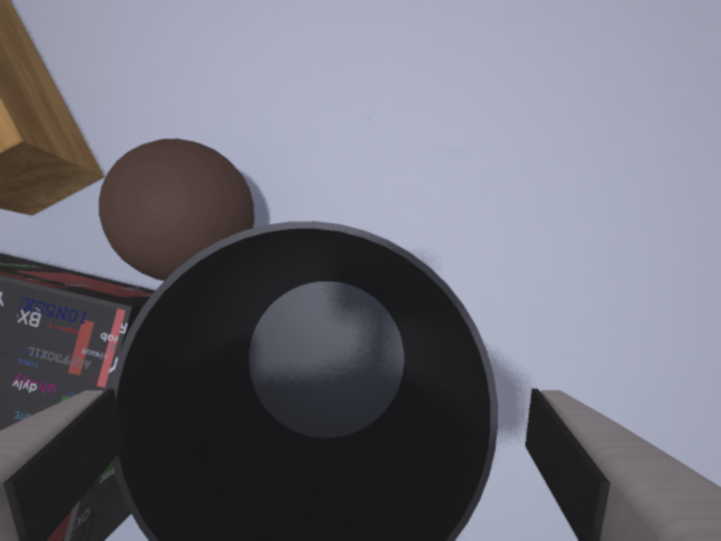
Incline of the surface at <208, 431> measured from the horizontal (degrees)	81°
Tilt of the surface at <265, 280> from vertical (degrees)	13°
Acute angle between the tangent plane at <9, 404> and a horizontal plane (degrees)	0°
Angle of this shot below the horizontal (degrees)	88°
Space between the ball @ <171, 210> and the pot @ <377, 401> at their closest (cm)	1.2 cm
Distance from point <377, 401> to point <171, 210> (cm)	14.3 cm
